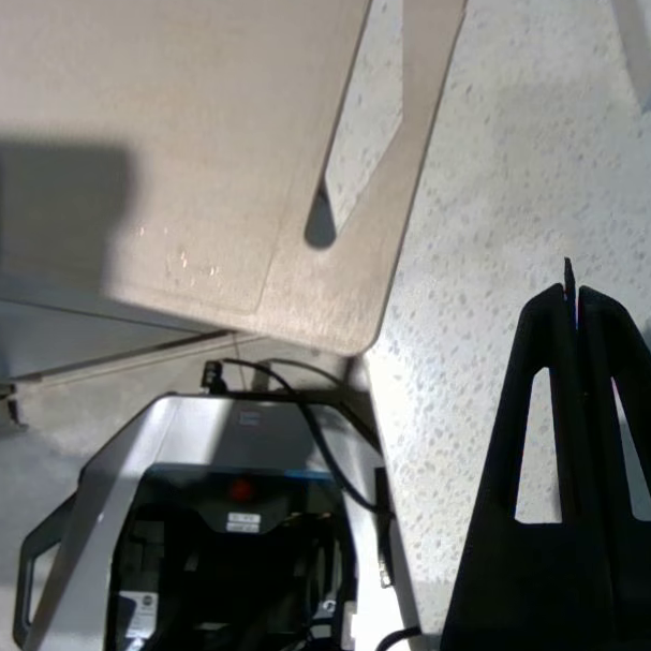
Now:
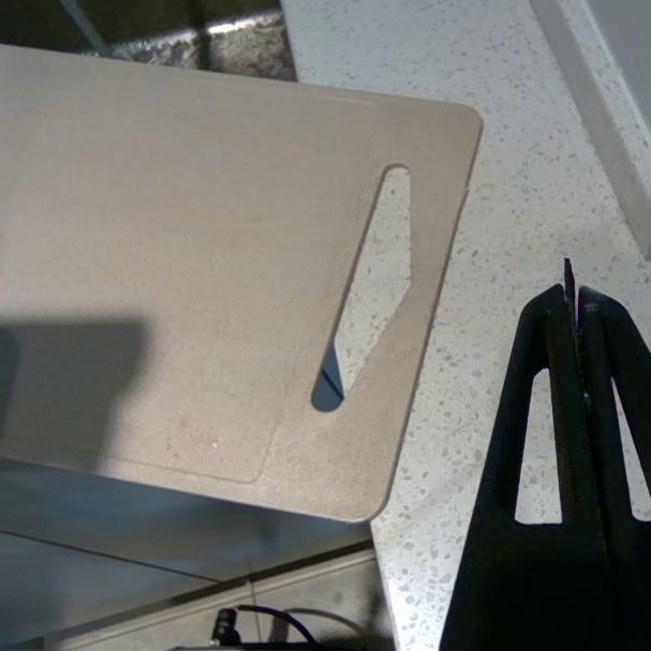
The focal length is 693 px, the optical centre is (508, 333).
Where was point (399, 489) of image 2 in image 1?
[389, 326]
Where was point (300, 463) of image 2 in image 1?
[297, 298]
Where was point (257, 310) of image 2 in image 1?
[245, 136]
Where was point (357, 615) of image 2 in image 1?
[333, 367]
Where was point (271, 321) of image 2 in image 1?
[260, 149]
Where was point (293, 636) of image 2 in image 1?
[274, 385]
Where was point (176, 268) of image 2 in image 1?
[155, 82]
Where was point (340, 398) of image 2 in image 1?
[333, 236]
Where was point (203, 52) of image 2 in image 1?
out of view
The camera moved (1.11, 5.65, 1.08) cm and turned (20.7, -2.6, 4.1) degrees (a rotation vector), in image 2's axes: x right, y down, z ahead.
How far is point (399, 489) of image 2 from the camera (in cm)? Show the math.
Same point in image 1: (389, 326)
Lens distortion: small
With the camera's turn undone = (389, 326) rotated by (-20.7, 2.6, -4.1) degrees = (424, 594)
Shift in y = 594 − 489 = 105 px
Pixels from centre = 594 − 333 = 261 px
Depth = (focal length × move down − pixels from centre × move ahead) / shift = (693 × 5.65 − 261 × 1.08) / 105 = (3915.45 − 281.88) / 105 = 3633.57 / 105 = 34.6 cm
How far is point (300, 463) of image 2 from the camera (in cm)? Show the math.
Same point in image 1: (297, 298)
Lens distortion: small
With the camera's turn undone = (297, 298) rotated by (-20.7, 2.6, -4.1) degrees = (328, 569)
Shift in y = 569 − 463 = 106 px
Pixels from centre = 569 − 333 = 236 px
Depth = (focal length × move down − pixels from centre × move ahead) / shift = (693 × 5.65 − 236 × 1.08) / 106 = (3915.45 − 254.88) / 106 = 3660.57 / 106 = 34.5 cm
